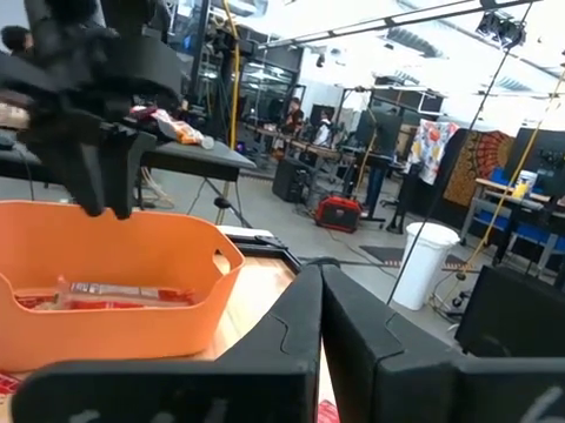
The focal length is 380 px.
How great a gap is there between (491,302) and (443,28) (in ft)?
13.857

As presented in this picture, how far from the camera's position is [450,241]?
8.812ft

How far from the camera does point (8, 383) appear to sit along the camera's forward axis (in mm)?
340

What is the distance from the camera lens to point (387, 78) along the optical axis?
5321 millimetres

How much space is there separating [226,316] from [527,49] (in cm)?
575.9

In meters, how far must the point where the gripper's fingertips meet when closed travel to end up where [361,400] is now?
0.044

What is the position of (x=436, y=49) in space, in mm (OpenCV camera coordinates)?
(2114, -2227, 5195)

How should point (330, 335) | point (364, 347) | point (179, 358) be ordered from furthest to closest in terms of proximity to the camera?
1. point (179, 358)
2. point (330, 335)
3. point (364, 347)

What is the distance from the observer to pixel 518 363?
35 mm

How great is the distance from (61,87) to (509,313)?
2.440 m

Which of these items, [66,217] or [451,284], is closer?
[66,217]

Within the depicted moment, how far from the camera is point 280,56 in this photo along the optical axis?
5.382 m

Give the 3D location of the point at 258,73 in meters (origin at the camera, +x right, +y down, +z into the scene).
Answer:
(-0.340, -1.946, 5.361)

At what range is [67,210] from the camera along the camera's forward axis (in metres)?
0.487

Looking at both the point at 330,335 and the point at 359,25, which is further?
the point at 359,25

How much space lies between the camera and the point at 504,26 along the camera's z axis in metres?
4.618

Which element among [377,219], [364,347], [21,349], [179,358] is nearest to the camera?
[364,347]

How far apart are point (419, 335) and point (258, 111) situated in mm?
5590

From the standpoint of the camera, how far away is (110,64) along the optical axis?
283 mm

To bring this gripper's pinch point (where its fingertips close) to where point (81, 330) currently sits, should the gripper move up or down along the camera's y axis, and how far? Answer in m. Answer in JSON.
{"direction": "down", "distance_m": 0.096}

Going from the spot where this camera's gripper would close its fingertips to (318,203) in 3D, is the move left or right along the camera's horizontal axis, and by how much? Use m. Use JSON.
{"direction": "right", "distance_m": 0.422}

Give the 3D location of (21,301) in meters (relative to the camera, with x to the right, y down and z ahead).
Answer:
(-0.312, 0.108, 0.453)

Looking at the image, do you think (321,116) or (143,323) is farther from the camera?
(321,116)

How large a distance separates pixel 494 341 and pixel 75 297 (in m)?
2.318

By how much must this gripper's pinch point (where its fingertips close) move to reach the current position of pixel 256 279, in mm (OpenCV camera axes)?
(-60, 104, 586)

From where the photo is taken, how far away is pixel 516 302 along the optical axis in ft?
6.875

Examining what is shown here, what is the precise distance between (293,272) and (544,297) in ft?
6.183
